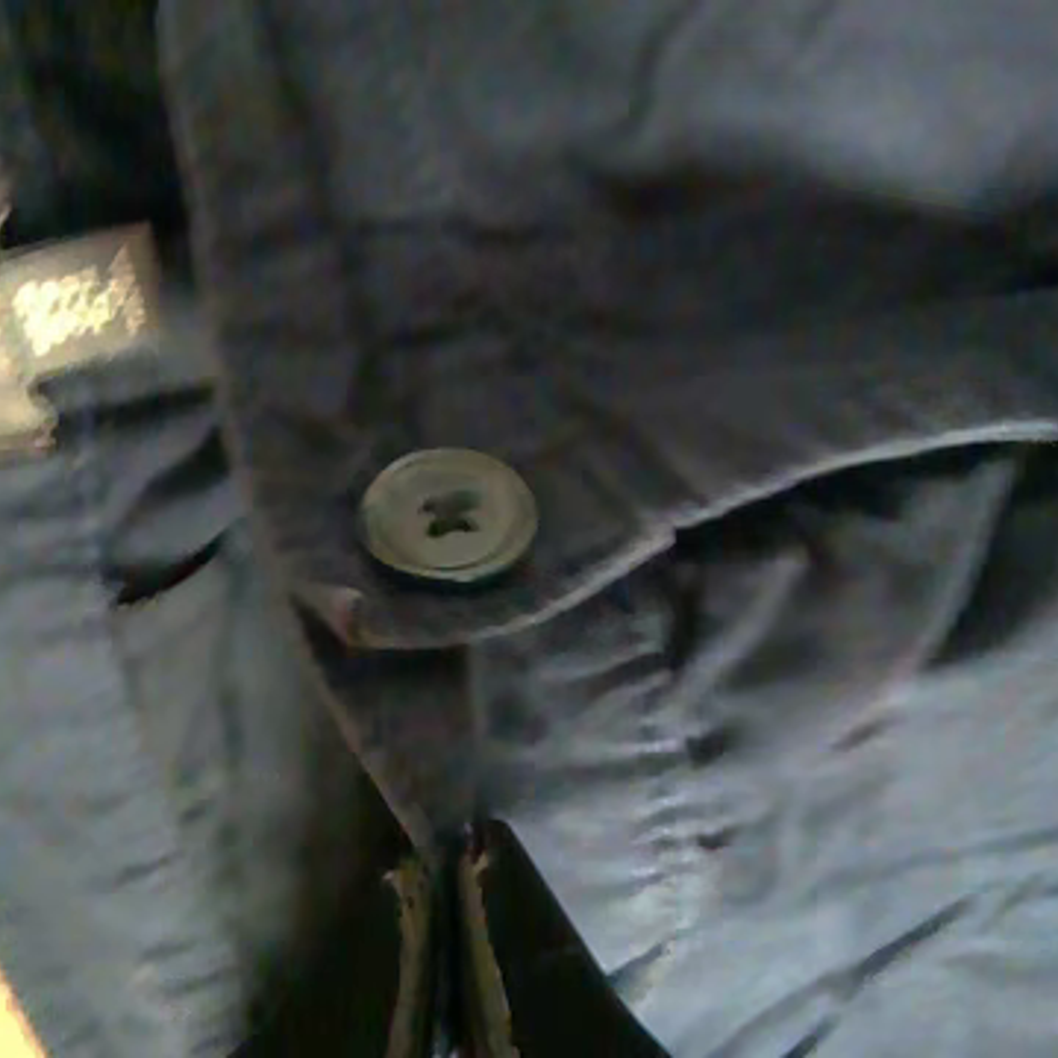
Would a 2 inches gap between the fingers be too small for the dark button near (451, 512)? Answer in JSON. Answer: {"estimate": false}
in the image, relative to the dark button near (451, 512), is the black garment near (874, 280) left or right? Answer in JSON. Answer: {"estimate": "right"}
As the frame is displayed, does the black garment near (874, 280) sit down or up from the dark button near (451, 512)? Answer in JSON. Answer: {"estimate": "up"}
